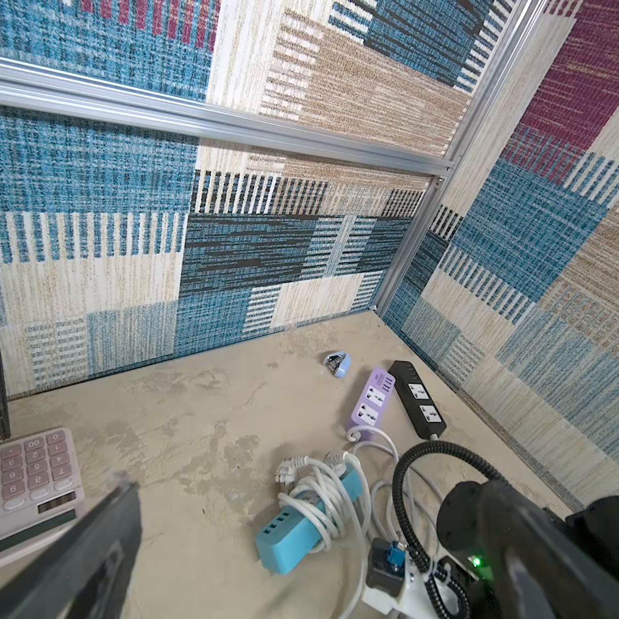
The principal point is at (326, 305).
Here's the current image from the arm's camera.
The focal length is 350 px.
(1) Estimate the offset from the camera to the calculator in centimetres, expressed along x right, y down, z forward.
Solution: [-32.1, 19.4, 36.8]
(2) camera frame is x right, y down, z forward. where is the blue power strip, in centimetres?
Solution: [-3.0, 25.0, 38.6]
